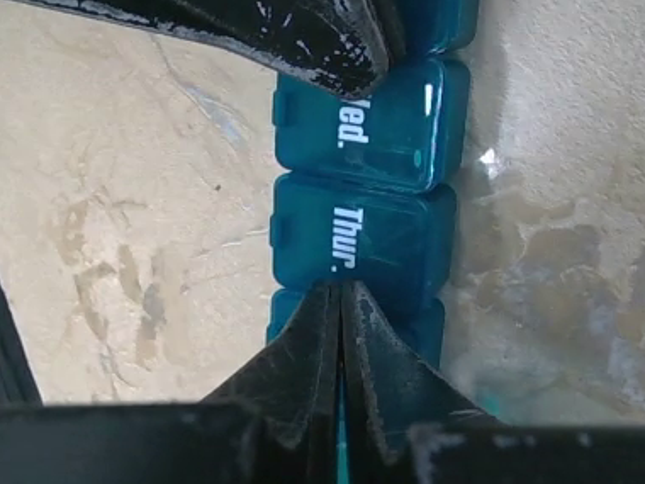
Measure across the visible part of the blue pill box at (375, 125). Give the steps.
Physical size: about 4.1 cm
Endpoints: (275, 125), (464, 125)
Apparent size = 464 - 275 = 189 px
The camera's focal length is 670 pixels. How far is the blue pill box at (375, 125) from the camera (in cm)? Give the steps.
Distance = focal length * physical size / apparent size = 670 * 4.1 / 189 = 14.5 cm
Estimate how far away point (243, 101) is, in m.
0.179
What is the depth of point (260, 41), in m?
0.119
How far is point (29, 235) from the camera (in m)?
0.232
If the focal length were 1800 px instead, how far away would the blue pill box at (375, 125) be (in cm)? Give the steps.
Distance = focal length * physical size / apparent size = 1800 * 4.1 / 189 = 39.0 cm
